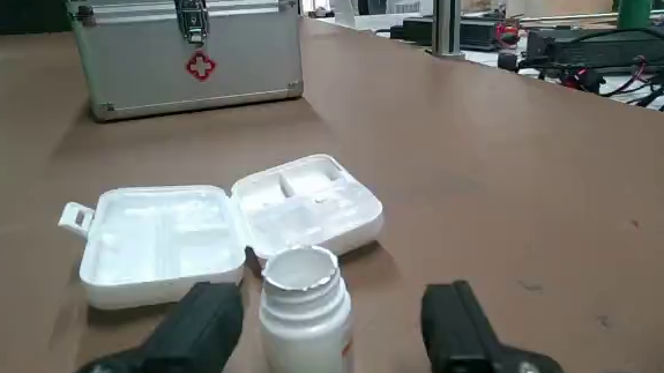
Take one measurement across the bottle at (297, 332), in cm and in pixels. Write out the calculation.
True size ≈ 3.1 cm
Edge pixels: (262, 334), (352, 330)
Size in the image = √((352 − 262)² + (334 − 330)²) = 90 px
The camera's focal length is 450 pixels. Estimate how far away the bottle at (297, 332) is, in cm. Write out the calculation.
Depth = focal length × true size ÷ size in the image = 450 × 3.1 ÷ 90 = 15.5 cm
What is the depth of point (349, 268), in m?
0.244
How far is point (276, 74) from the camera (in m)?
0.563
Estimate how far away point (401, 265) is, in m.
0.246
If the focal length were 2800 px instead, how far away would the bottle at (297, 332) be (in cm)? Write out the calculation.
Depth = focal length × true size ÷ size in the image = 2800 × 3.1 ÷ 90 = 96.4 cm
